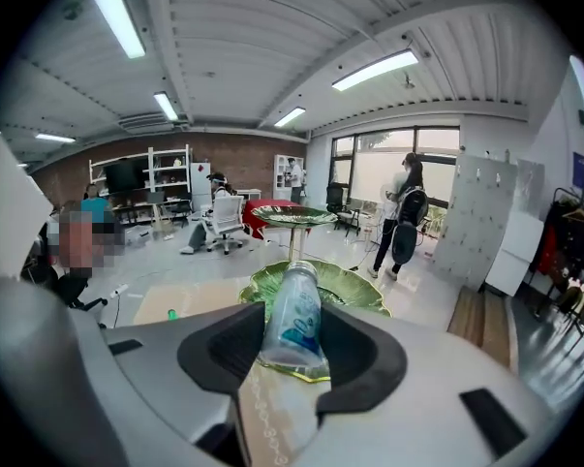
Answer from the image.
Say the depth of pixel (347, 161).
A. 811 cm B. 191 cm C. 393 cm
C.
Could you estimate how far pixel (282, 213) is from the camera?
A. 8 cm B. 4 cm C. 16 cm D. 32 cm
D.
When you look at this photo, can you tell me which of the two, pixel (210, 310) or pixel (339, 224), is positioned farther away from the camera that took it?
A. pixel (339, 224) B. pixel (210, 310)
A.
